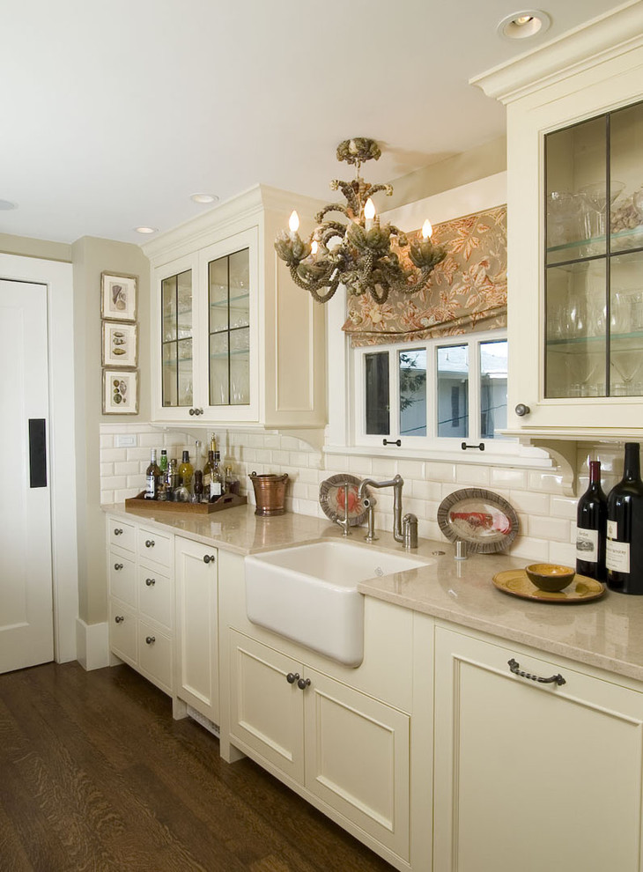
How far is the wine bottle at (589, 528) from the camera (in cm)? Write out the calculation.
Endpoints: (592, 460), (590, 578)
Actual size ~ 35.0 cm
Size in pixels = sqrt((592 - 590)**2 + (578 - 460)**2) = 118 px
Focal length ~ 620 px
Distance = focal length * actual size / size in pixels = 620 * 35.0 / 118 = 183.9 cm
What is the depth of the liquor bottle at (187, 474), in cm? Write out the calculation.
Endpoints: (188, 451), (188, 492)
Actual size ~ 24.1 cm
Size in pixels = 492 - 451 = 41 px
Distance = focal length * actual size / size in pixels = 620 * 24.1 / 41 = 364.4 cm
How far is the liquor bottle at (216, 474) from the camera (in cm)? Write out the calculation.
Endpoints: (216, 451), (214, 502)
Actual size ~ 27.8 cm
Size in pixels = sqrt((216 - 214)**2 + (502 - 451)**2) = 51 px
Distance = focal length * actual size / size in pixels = 620 * 27.8 / 51 = 338.0 cm
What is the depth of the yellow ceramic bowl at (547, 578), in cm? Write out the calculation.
Endpoints: (525, 570), (574, 578)
Actual size ~ 13.7 cm
Size in pixels = sqrt((574 - 525)**2 + (578 - 570)**2) = 50 px
Distance = focal length * actual size / size in pixels = 620 * 13.7 / 50 = 169.9 cm
